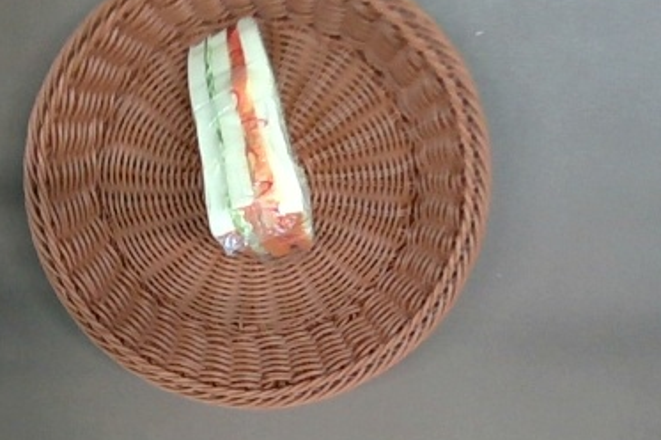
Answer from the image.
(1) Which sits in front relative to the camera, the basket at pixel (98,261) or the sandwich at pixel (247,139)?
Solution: The sandwich.
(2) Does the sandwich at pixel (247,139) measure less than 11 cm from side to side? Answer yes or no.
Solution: Yes.
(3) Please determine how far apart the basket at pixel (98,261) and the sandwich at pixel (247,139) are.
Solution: 15.9 cm.
